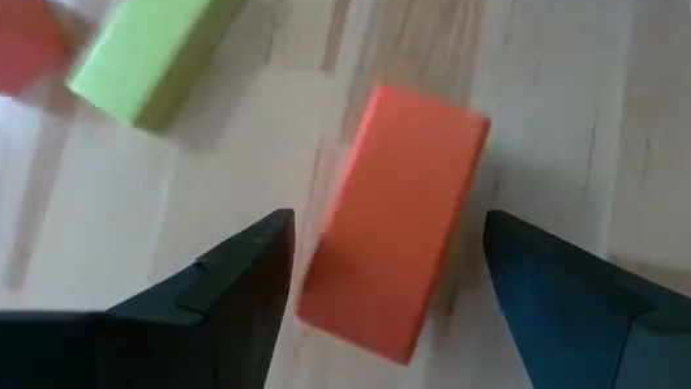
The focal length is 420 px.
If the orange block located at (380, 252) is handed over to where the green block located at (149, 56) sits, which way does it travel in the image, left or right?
left
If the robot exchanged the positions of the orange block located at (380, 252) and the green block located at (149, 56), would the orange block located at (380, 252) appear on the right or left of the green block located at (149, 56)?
left
